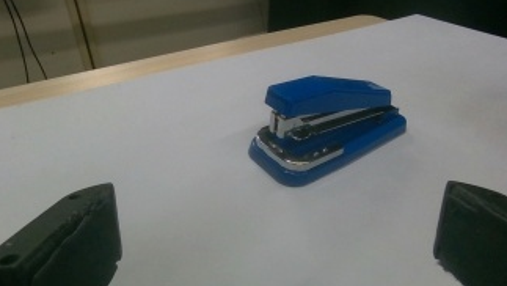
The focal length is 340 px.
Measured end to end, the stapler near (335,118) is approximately 0.114 m.
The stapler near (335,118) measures 0.068 m across.
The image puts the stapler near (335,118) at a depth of 0.252 m.
